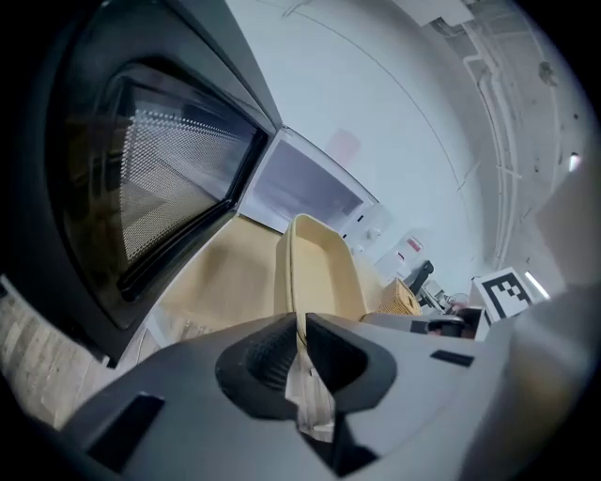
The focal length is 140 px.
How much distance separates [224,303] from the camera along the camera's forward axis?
19.7 cm

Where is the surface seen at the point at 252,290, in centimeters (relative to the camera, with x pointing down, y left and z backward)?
(9.1, 8.9, -24.5)

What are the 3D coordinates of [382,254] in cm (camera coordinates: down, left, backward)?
(17.2, -109.7, -174.0)

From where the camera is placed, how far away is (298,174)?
34.9 cm

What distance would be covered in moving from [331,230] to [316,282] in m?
0.084

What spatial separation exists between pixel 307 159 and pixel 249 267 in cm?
29.2

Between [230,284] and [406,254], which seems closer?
[230,284]

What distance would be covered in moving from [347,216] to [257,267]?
31.9cm

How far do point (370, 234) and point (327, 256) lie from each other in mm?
278

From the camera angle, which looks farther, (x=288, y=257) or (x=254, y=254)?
(x=254, y=254)

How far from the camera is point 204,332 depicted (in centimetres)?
15.0

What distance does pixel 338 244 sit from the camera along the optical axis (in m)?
0.229

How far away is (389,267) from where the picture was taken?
5.381 feet

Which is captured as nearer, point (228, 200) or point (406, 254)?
point (228, 200)

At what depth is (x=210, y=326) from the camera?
0.527ft

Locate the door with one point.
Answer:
(142,189)

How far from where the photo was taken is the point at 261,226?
42.6 centimetres

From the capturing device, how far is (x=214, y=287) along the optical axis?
207 millimetres
